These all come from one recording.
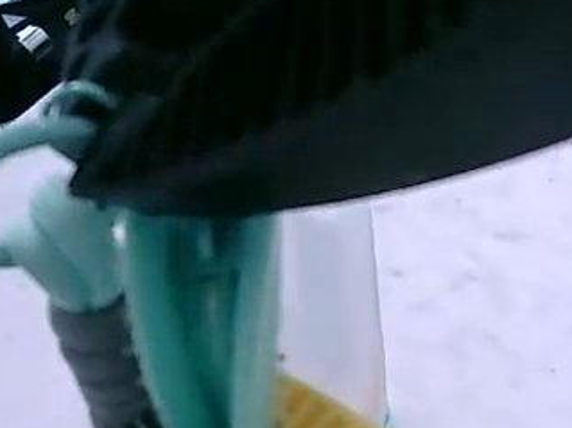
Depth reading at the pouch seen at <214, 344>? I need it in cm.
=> 11.2
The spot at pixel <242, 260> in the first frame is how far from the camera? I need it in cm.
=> 10.9
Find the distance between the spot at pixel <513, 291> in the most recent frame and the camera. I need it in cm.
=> 33.5
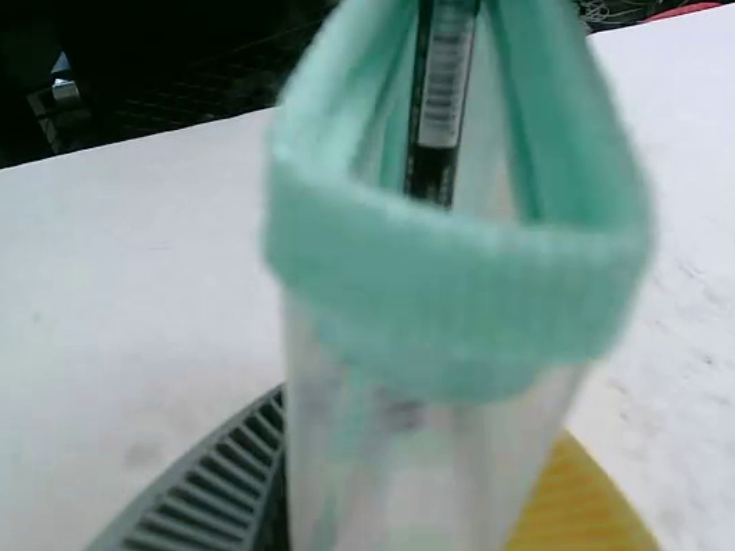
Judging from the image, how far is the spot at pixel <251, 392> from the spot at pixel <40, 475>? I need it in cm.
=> 9.4
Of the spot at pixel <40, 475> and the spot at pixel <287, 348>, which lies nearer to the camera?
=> spot at pixel <40, 475>
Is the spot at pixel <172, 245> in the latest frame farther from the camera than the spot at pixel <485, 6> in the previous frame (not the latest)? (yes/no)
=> yes
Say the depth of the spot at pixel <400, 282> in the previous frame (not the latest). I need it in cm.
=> 35.6
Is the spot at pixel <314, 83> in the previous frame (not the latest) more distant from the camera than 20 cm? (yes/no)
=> no
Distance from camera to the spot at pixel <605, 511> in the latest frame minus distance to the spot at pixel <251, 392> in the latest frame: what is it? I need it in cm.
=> -19.8
